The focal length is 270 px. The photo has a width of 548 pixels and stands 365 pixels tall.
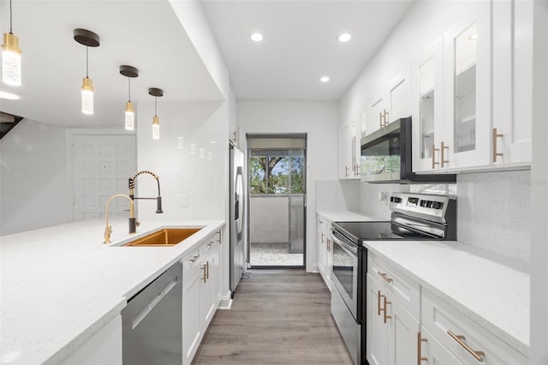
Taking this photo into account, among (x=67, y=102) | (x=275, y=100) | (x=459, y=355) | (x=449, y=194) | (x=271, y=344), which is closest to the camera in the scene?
(x=459, y=355)

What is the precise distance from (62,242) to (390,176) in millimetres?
2271

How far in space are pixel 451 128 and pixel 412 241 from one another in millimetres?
764

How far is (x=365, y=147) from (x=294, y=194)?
7.59 feet

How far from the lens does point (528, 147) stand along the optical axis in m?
0.94

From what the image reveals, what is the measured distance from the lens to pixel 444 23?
1.49m

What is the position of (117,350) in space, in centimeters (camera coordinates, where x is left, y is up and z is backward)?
(51, -55, -88)

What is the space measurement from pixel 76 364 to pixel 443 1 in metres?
2.25

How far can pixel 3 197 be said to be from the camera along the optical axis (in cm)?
418

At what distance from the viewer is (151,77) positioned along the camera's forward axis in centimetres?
221

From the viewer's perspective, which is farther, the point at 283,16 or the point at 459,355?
the point at 283,16

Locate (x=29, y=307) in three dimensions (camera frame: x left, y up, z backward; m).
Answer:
(0.74, -0.38, -0.81)

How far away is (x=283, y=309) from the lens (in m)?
2.73

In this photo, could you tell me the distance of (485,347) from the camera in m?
0.80

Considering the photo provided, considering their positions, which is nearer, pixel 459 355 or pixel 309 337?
pixel 459 355

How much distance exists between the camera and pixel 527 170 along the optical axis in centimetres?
125

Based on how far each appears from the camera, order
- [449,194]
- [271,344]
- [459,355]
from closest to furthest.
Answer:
[459,355] < [449,194] < [271,344]

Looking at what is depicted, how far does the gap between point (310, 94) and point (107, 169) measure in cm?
334

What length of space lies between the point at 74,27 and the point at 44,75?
3.42 feet

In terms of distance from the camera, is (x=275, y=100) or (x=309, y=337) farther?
(x=275, y=100)

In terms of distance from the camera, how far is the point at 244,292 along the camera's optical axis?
3154mm

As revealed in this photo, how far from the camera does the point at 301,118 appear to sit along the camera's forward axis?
4027mm

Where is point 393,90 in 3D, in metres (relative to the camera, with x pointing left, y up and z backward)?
(-0.94, 0.72, -2.09)
